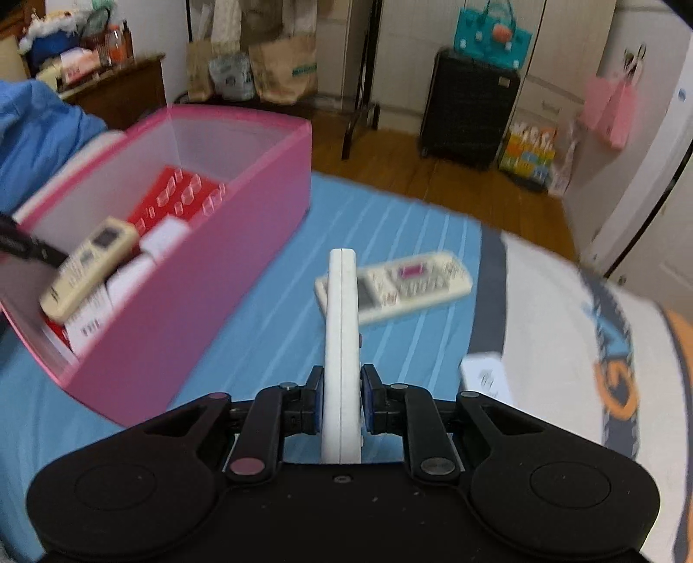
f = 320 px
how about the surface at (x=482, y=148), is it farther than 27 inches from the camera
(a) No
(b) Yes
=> b
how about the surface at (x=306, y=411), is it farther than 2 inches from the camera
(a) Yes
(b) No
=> a
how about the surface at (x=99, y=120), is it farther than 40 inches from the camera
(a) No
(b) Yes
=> a
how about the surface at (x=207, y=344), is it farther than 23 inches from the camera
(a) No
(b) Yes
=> a
